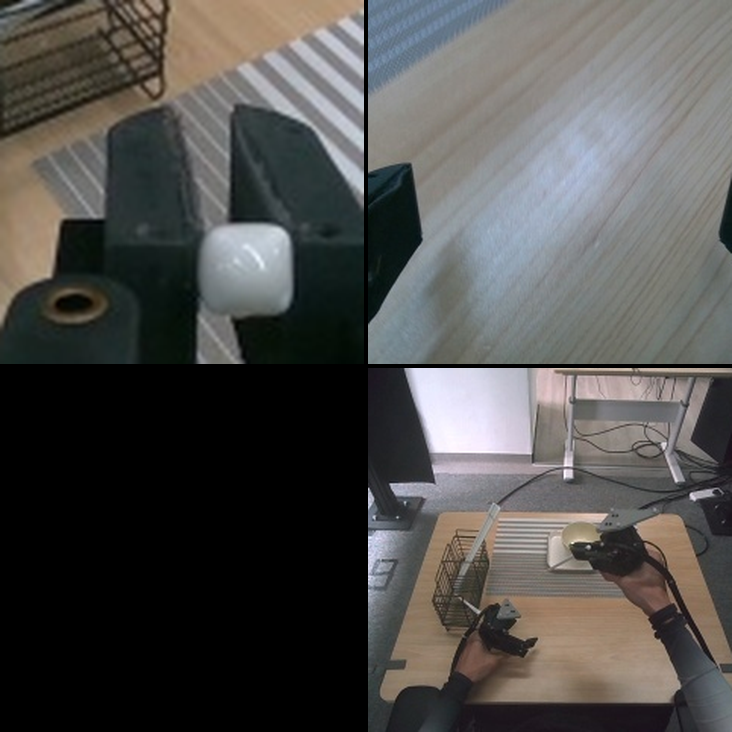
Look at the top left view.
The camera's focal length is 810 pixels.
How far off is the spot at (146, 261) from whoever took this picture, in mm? around 78 millimeters
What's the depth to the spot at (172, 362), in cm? around 8.1 centimeters
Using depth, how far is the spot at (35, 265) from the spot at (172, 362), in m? around 0.348 meters
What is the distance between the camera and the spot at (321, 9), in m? around 0.570 meters
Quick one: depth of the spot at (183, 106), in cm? around 49.9 centimeters
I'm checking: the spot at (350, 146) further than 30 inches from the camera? no
